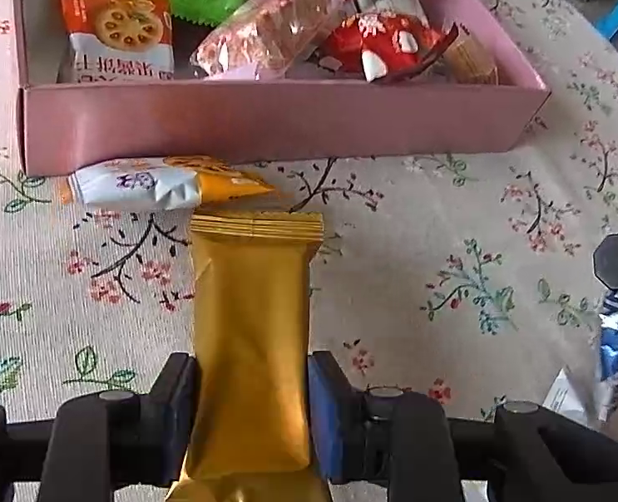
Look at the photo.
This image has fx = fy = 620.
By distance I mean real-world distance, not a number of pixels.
- need distance pixel <561, 56> to pixel <569, 412>
A rough figure will do.
- I'd say 0.31 metres.
- dist pixel <448, 77> to pixel <41, 125>? A rough figure will do.
- roughly 0.20 metres
- What is the distance between the camera and pixel <569, 412>? A rough figure will do.
- Depth: 0.22 metres.
- Of pixel <394, 235> and pixel <41, 125>, which has the smaller depth?
- Pixel <41, 125> is in front.
- What is the distance between the camera and pixel <561, 56>? A rough figure will do.
- The camera is 0.43 metres from pixel <561, 56>.
- What is the distance between the camera and pixel <523, 76>? A rough figure will do.
- It's 0.31 metres away.
